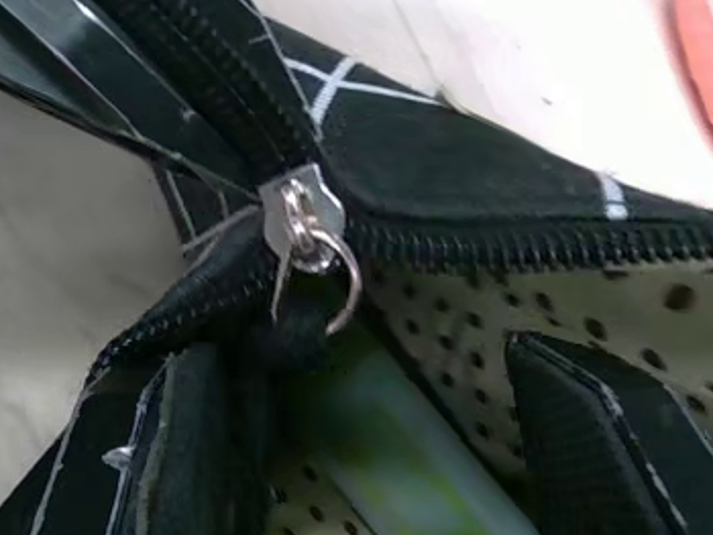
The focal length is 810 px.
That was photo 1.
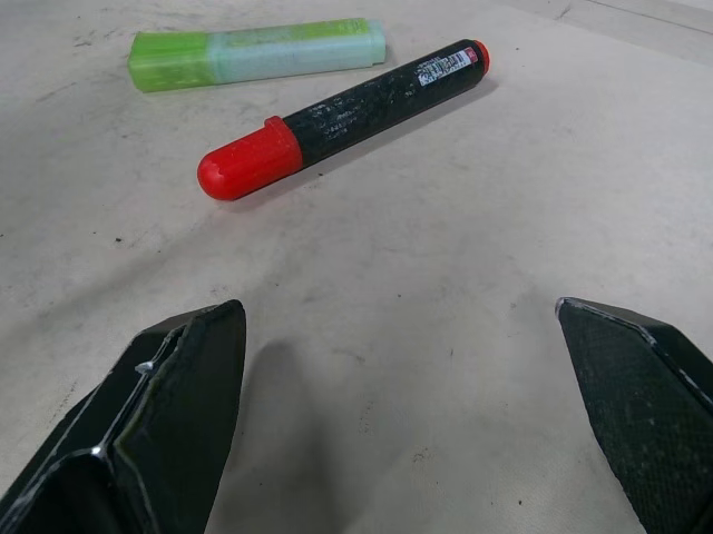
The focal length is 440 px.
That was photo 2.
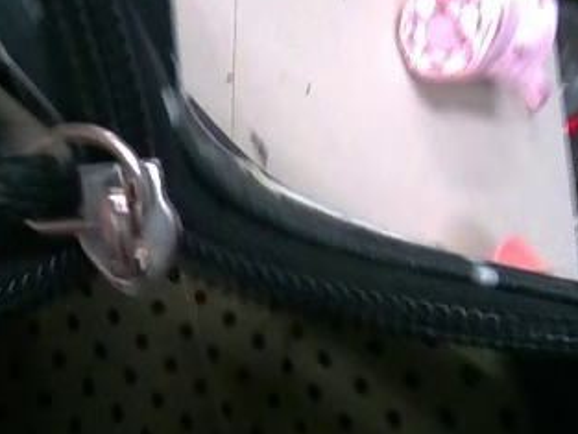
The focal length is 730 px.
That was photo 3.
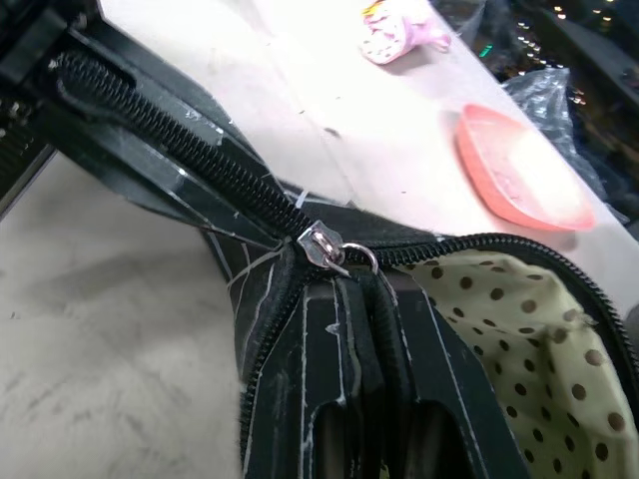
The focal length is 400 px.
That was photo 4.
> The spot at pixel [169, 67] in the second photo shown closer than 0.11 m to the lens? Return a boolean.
false
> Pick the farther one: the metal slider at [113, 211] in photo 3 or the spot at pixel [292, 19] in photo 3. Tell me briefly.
That would be the spot at pixel [292, 19] in photo 3.
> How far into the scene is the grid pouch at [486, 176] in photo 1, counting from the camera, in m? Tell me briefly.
It's roughly 0.097 m from the lens.
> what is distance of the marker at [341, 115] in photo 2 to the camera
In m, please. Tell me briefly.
Roughly 0.147 m from the viewpoint.
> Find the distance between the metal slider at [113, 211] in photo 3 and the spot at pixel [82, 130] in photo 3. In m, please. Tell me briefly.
About 0.008 m, straight-line.
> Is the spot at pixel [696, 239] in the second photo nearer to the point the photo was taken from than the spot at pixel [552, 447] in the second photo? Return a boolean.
false
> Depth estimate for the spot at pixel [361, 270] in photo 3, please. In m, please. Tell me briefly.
0.068 m, roughly.
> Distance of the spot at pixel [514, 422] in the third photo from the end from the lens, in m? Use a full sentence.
The spot at pixel [514, 422] in the third photo from the end sits about 0.096 m away.
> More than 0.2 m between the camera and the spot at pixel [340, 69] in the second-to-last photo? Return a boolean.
true
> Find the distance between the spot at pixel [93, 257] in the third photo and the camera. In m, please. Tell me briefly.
I'd say 0.066 m.
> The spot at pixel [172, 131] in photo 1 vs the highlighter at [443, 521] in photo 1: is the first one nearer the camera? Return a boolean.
true
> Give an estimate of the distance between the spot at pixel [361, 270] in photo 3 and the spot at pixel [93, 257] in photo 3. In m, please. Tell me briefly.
Roughly 0.025 m.
